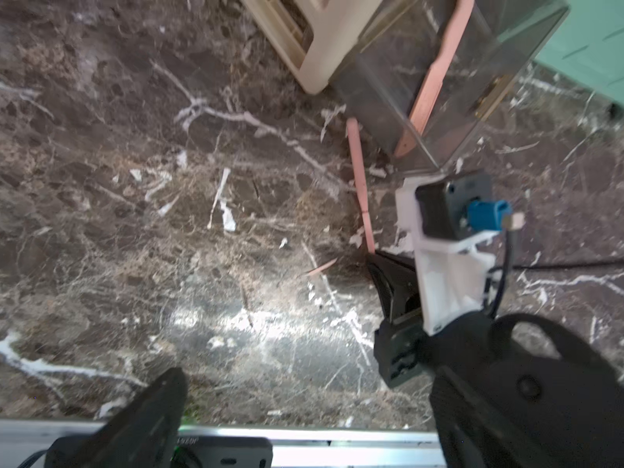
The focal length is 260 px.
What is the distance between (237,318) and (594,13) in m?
0.433

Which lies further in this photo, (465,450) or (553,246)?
(553,246)

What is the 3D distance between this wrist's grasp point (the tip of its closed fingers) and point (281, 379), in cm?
20.6

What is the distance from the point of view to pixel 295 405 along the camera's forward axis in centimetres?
28.3

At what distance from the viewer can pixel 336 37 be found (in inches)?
6.55

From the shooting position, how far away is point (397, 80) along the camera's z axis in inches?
10.89

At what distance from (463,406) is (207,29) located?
0.296m

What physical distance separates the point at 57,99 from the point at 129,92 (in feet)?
0.174

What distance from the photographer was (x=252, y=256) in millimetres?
256

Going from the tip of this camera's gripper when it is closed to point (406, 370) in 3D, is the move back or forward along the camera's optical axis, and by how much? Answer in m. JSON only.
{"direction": "forward", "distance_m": 0.093}

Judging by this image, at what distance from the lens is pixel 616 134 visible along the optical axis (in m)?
0.367

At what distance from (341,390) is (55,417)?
10.58 inches

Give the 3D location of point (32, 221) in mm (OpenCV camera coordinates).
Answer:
(-229, -10, 209)

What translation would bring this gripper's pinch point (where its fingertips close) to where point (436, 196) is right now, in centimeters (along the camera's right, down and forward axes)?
(6.6, -6.8, 4.1)

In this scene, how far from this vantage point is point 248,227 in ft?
0.828

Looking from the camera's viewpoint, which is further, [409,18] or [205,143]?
[409,18]

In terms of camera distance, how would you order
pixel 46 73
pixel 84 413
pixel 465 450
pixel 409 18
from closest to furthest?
1. pixel 465 450
2. pixel 46 73
3. pixel 84 413
4. pixel 409 18

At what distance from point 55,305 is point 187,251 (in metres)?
0.114

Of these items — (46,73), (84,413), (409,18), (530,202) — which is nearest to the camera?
(46,73)

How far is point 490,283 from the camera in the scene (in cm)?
16.6

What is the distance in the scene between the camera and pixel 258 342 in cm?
26.6

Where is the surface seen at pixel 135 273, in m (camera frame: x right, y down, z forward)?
(-0.159, 0.034, 0.232)

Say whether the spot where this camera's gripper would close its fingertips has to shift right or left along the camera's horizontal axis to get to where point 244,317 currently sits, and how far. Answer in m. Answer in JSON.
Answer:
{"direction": "left", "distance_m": 0.066}

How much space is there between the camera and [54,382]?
22.4cm

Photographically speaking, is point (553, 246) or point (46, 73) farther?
point (553, 246)

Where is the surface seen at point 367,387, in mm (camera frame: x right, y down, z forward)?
(63, 166, 303)

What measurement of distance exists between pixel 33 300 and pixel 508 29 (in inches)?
20.45
